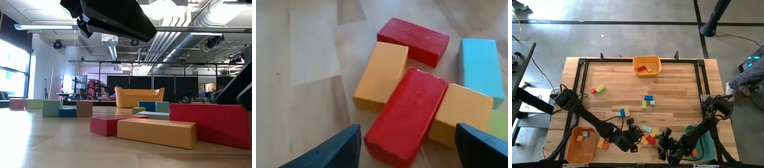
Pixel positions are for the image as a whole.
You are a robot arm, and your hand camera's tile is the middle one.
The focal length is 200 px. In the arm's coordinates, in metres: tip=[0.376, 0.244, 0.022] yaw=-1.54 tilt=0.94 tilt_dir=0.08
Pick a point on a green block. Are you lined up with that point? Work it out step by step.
Green block: at (507, 133)
Spot straight below the gripper: (411, 133)
Gap right in the image ≈ 0.061 m
Gap up in the image ≈ 0.005 m
Image right, in the arm's axes = (cos(yaw), sin(yaw)) = (cos(-1.54), sin(-1.54)) = (0.031, -1.000)
Image up, in the arm's axes = (-sin(yaw), cos(yaw)) = (1.000, 0.031)
Move = gap right × image right + gap up × image up = 0.061 × (0.031, -1.000) + 0.005 × (1.000, 0.031) = (0.007, -0.061) m
New position = tip + move = (0.376, 0.244) + (0.007, -0.061) = (0.383, 0.183) m
Distance to move = √(0.007² + (-0.061)²) = 0.061 m
Lined up (within 0.02 m)? 0.061 ≥ 0.02, so no
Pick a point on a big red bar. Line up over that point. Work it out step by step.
Big red bar: at (405, 117)
Spot straight below the gripper: (411, 133)
Gap right in the image ≈ -0.003 m
Gap up in the image ≈ 0.010 m
Image right, in the arm's axes = (cos(yaw), sin(yaw)) = (cos(-1.54), sin(-1.54)) = (0.031, -1.000)
Image up, in the arm's axes = (-sin(yaw), cos(yaw)) = (1.000, 0.031)
Move = gap right × image right + gap up × image up = -0.003 × (0.031, -1.000) + 0.010 × (1.000, 0.031) = (0.010, 0.003) m
New position = tip + move = (0.376, 0.244) + (0.010, 0.003) = (0.386, 0.247) m
Distance to move = √(0.010² + 0.003²) = 0.010 m
Lined up before the move (within 0.02 m)? 0.010 < 0.02, so yes
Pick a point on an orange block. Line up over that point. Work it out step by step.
Orange block: at (381, 75)
Spot straight below the gripper: (411, 133)
Gap right in the image ≈ -0.020 m
Gap up in the image ≈ 0.053 m
Image right, in the arm's axes = (cos(yaw), sin(yaw)) = (cos(-1.54), sin(-1.54)) = (0.031, -1.000)
Image up, in the arm's axes = (-sin(yaw), cos(yaw)) = (1.000, 0.031)
Move = gap right × image right + gap up × image up = -0.020 × (0.031, -1.000) + 0.053 × (1.000, 0.031) = (0.052, 0.022) m
New position = tip + move = (0.376, 0.244) + (0.052, 0.022) = (0.428, 0.266) m
Distance to move = √(0.052² + 0.022²) = 0.056 m
Lined up before the move (within 0.02 m)? 0.056 ≥ 0.02, so no
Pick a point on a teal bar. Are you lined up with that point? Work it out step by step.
Teal bar: at (481, 69)
Spot straight below the gripper: (411, 133)
Gap right in the image ≈ 0.056 m
Gap up in the image ≈ 0.057 m
Image right, in the arm's axes = (cos(yaw), sin(yaw)) = (cos(-1.54), sin(-1.54)) = (0.031, -1.000)
Image up, in the arm's axes = (-sin(yaw), cos(yaw)) = (1.000, 0.031)
Move = gap right × image right + gap up × image up = 0.056 × (0.031, -1.000) + 0.057 × (1.000, 0.031) = (0.059, -0.054) m
New position = tip + move = (0.376, 0.244) + (0.059, -0.054) = (0.435, 0.190) m
Distance to move = √(0.059² + (-0.054)²) = 0.080 m
Lined up (within 0.02 m)? 0.080 ≥ 0.02, so no
